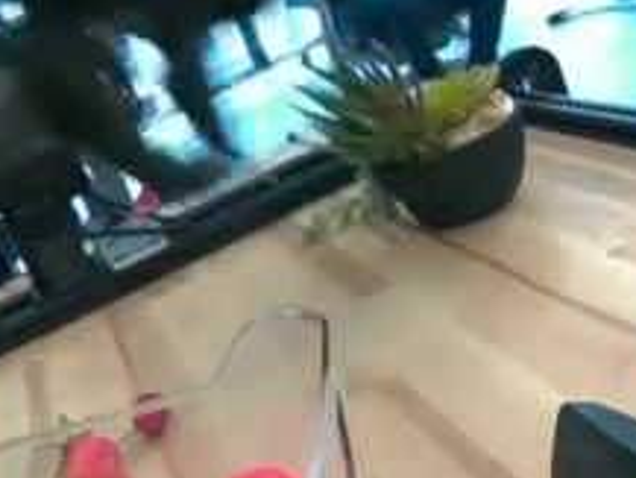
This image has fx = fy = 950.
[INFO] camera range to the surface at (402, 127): 610 millimetres
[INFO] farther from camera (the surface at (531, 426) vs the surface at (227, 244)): the surface at (227, 244)
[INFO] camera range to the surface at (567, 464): 113 millimetres
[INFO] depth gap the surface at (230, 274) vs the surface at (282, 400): 200 millimetres
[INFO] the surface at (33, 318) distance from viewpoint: 718 millimetres
